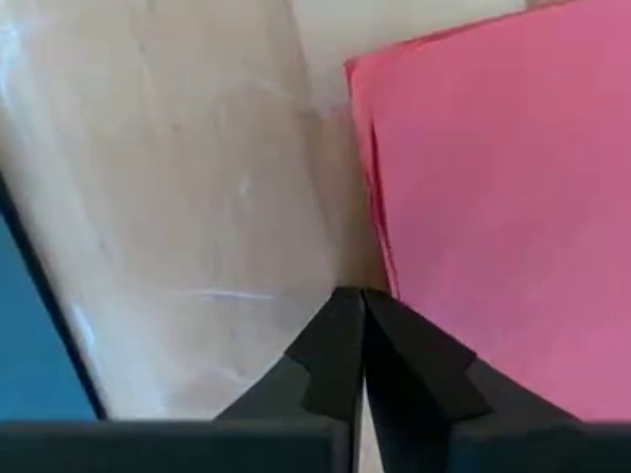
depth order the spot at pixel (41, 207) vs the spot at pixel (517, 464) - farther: The spot at pixel (41, 207).
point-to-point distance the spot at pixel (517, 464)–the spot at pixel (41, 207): 9.9 cm.
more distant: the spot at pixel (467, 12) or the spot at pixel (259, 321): The spot at pixel (259, 321).
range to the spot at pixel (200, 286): 11.4 cm.
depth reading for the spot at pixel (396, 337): 8.3 cm.
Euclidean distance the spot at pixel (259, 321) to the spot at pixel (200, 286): 1.5 cm.
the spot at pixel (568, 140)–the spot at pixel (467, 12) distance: 3.3 cm.
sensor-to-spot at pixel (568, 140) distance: 10.5 cm.
